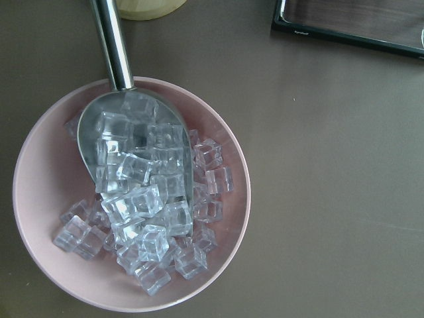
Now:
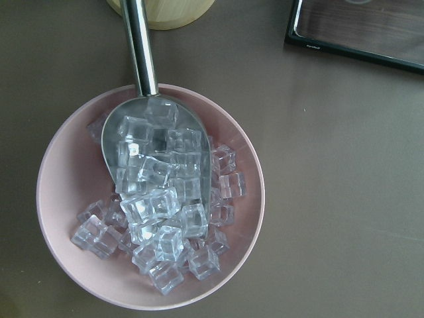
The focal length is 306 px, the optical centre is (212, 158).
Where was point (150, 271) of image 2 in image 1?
[136, 271]
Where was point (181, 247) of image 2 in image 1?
[167, 246]
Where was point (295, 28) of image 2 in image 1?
[281, 14]
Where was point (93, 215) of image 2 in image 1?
[75, 216]
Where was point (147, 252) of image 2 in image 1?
[132, 252]
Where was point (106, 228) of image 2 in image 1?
[89, 228]
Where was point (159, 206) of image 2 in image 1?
[140, 205]
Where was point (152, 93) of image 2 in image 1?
[127, 86]
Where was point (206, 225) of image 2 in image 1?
[190, 223]
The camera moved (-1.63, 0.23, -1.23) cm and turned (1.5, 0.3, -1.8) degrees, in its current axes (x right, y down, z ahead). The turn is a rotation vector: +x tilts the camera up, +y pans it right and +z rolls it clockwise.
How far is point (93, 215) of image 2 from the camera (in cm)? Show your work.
In image 1: (75, 216)
Lens distortion: small
Without the rotation = (75, 216) rotated by (-1.5, -0.3, 1.8) degrees = (70, 220)
Shift in x = 70 − 93 = -23 px
Pixels from centre = 70 − 212 = -142 px
Depth = (focal length × move right − pixels from centre × move ahead) / shift = (306 × (-1.63) − (-142) × (-1.23)) / (-23) = (-498.78 − 174.66) / (-23) = -673.44 / (-23) = 29.3 cm
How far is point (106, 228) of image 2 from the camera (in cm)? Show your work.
In image 1: (89, 228)
Lens distortion: small
Without the rotation = (89, 228) rotated by (-1.5, -0.3, 1.8) degrees = (84, 233)
Shift in x = 84 − 106 = -22 px
Pixels from centre = 84 − 212 = -128 px
Depth = (focal length × move right − pixels from centre × move ahead) / shift = (306 × (-1.63) − (-128) × (-1.23)) / (-22) = (-498.78 − 157.44) / (-22) = -656.22 / (-22) = 29.8 cm
